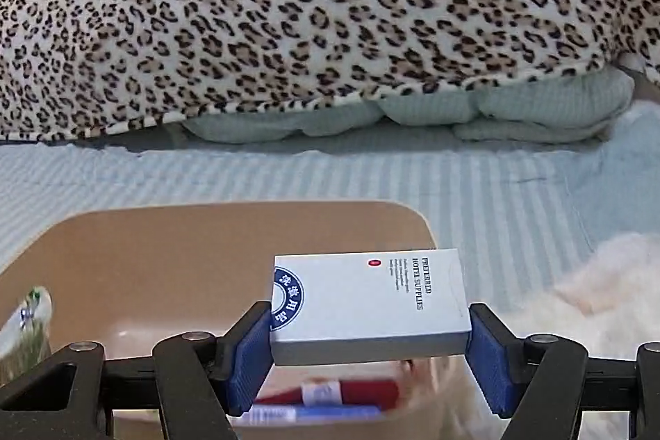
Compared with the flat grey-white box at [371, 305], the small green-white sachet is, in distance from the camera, farther.
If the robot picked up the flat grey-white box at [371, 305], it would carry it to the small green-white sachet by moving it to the left in the frame.
